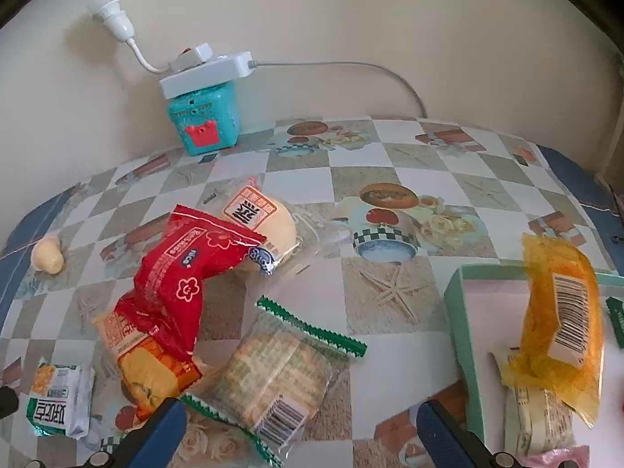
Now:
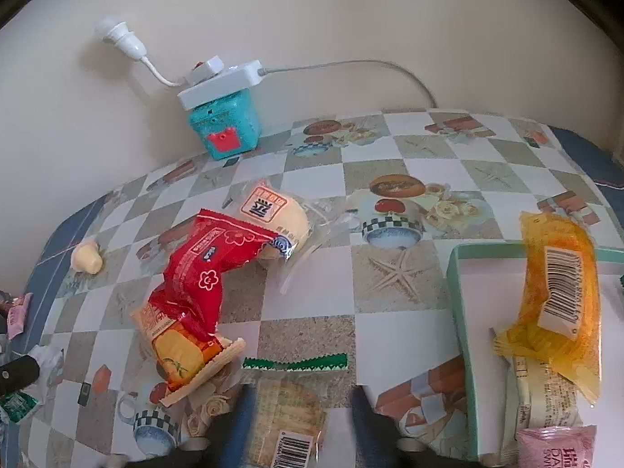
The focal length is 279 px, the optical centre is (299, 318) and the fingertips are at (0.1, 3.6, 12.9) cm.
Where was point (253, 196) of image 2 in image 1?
[239, 198]
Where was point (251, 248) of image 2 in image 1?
[237, 253]
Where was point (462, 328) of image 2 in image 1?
[467, 354]
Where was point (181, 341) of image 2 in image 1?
[153, 363]
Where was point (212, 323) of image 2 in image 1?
[191, 340]
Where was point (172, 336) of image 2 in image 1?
[142, 356]
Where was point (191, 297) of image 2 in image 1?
[167, 308]
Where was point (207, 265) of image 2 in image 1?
[187, 271]
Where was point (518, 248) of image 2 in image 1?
[519, 270]
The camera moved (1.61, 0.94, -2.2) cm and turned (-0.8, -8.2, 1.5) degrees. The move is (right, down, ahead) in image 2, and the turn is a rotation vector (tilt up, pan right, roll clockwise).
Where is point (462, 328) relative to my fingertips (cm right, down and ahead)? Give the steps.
In image 1: (467, 354)
Lens distortion: too large to triangulate
Estimated depth ≈ 13.9 cm
Right of the camera ≈ 9.3 cm
Down from the camera ≈ 0.6 cm
Offset = (right, down, depth) − fingertips = (9.3, 0.6, 13.9) − (0.1, 3.6, 12.9) = (9.2, -3.0, 1.0) cm
Would the fingertips close on that exact spot? no
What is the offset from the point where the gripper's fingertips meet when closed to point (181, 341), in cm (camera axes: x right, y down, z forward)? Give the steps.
In image 1: (153, 363)
Lens distortion: too large to triangulate
Estimated depth ≈ 16.7 cm
Right of the camera ≈ -7.6 cm
Down from the camera ≈ 1.5 cm
Offset = (right, down, depth) − fingertips = (-7.6, 1.5, 16.7) − (0.1, 3.6, 12.9) = (-7.7, -2.1, 3.8) cm
Would the fingertips close on that exact spot? no
